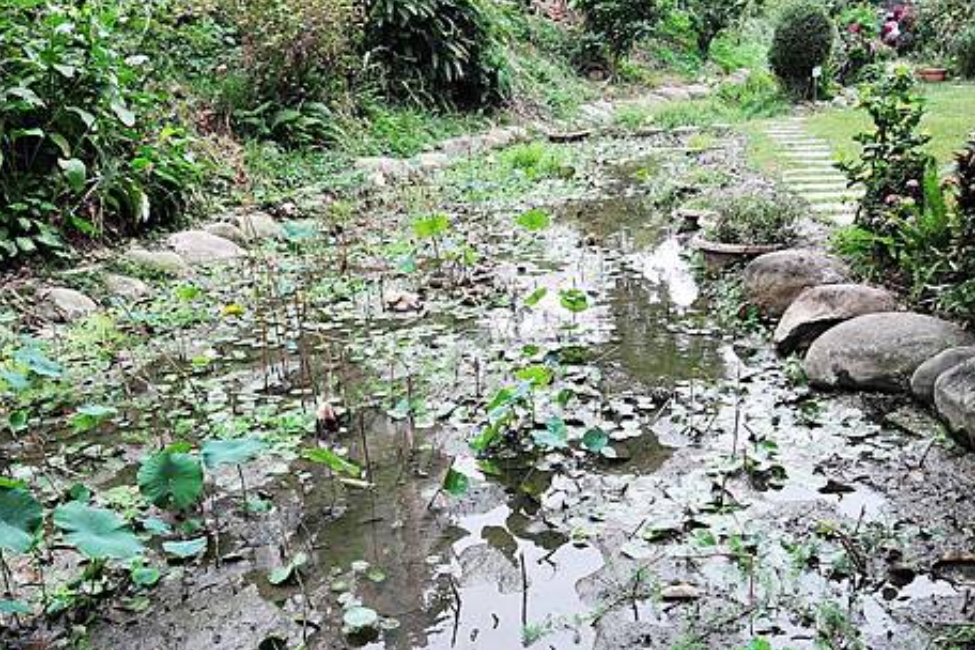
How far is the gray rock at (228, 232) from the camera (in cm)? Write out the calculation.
Edges: (205, 225), (247, 243)
True size ≈ 36.0 cm
Size in the image = sqrt((247 - 205)^2 + (243 - 225)^2) = 46 px
Focal length ≈ 820 px
Depth = focal length * true size / size in the image = 820 * 36.0 / 46 = 641.7 cm
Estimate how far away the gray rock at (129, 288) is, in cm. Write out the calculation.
Edges: (103, 281), (150, 292)
True size ≈ 30.9 cm
Size in the image = sqrt((150 - 103)^2 + (292 - 281)^2) = 48 px
Depth = focal length * true size / size in the image = 820 * 30.9 / 48 = 527.9 cm
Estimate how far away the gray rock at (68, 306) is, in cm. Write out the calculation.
Edges: (39, 297), (97, 307)
True size ≈ 34.9 cm
Size in the image = sqrt((97 - 39)^2 + (307 - 297)^2) = 59 px
Depth = focal length * true size / size in the image = 820 * 34.9 / 59 = 485.1 cm
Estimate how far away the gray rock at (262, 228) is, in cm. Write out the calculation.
Edges: (238, 227), (281, 225)
True size ≈ 35.1 cm
Size in the image = sqrt((281 - 238)^2 + (227 - 225)^2) = 43 px
Depth = focal length * true size / size in the image = 820 * 35.1 / 43 = 669.3 cm
